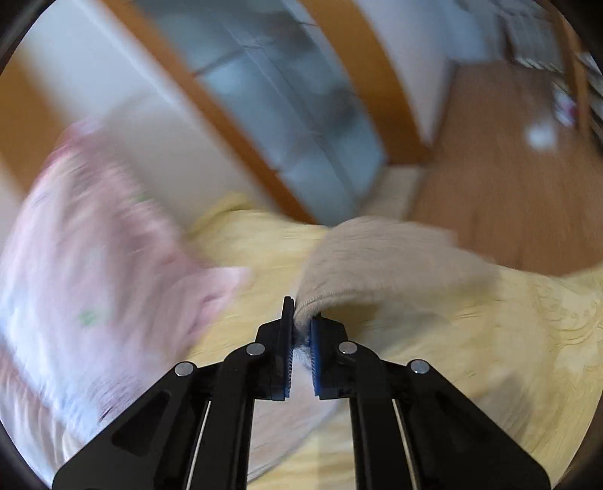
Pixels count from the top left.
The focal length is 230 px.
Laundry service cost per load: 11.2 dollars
<question>What's the distance from my viewpoint to the bedspread at (x=490, y=339)?</question>
<answer>Maybe 10.1 cm.</answer>
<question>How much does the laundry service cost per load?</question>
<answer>The laundry service costs 11.2 dollars per load.</answer>
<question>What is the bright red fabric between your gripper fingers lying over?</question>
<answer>The fabric is beige, not red; it's over pale yellow cloth.</answer>
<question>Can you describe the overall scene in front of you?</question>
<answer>You are in a home interior, with your two black gripper fingers holding or touching a piece of beige fabric above a pale yellow cloth-covered surface. A pale pink cushion or pillow-like item sits on the left. Behind it are a wood-framed door with frosted-looking panes and a brown wooden floor, all tilted and somewhat blurred.</answer>
<question>Check: the surface at (x=469, y=95) nearer than 320 cm to camera? (Y/N)</question>
<answer>Y.</answer>
